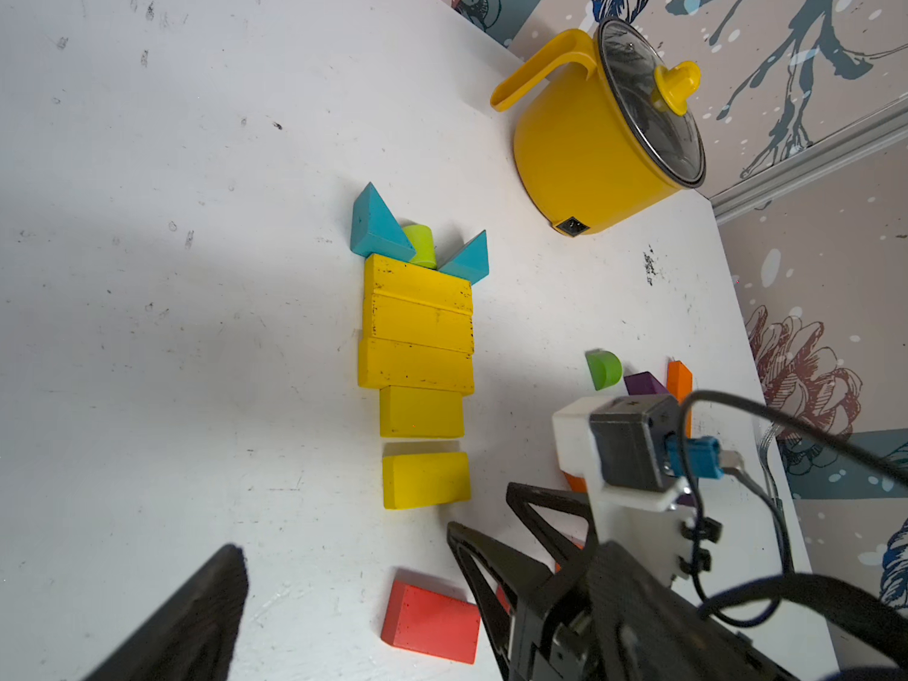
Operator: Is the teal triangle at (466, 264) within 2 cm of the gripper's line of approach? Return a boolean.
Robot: false
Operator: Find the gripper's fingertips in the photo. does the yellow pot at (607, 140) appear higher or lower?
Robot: higher
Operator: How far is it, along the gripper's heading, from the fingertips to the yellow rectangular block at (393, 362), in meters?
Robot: 0.175 m
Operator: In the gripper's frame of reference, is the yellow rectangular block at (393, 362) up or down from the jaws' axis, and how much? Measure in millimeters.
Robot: 55 mm down
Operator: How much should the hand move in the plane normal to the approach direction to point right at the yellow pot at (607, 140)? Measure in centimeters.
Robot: 16.9 cm to the right, then 6.5 cm up
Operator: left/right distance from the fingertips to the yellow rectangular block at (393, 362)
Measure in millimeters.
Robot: 16 mm to the left
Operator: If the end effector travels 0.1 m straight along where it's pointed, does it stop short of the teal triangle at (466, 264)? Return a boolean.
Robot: true
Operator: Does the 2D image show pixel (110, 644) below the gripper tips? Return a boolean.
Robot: true
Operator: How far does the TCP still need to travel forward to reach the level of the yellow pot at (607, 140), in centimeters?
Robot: 33.3 cm
